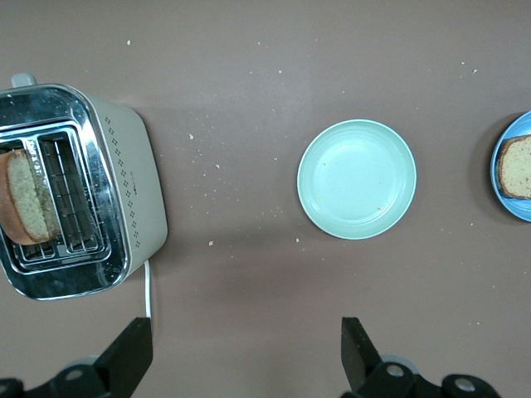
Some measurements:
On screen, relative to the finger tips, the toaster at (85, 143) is higher.
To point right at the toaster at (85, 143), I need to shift 20cm left and 11cm up.
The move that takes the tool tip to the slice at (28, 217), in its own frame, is 25cm left, 3cm up and 18cm forward.
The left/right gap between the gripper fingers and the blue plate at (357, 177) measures 16cm right.
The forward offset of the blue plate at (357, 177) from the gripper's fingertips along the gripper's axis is 39cm.
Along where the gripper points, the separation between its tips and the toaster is 20cm.
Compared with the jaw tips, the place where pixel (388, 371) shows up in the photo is lower.
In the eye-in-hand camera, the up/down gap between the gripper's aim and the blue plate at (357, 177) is 7cm up.
